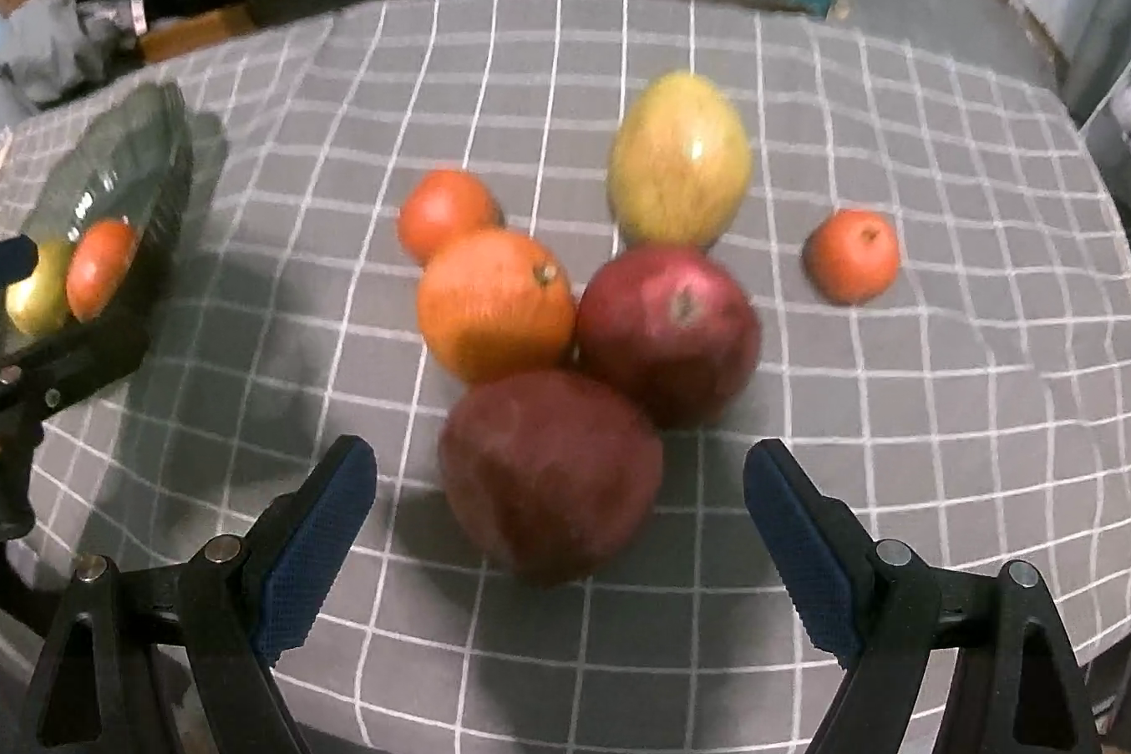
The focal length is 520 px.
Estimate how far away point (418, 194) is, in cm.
21.1
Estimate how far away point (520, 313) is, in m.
0.176
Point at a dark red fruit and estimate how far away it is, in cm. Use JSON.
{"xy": [551, 476], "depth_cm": 13.1}
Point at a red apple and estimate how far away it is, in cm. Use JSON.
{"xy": [668, 334], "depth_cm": 16.7}
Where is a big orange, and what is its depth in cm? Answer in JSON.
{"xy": [495, 305], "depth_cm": 17.4}
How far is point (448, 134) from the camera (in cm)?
27.1
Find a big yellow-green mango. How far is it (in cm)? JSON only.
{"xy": [679, 159], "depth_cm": 19.3}
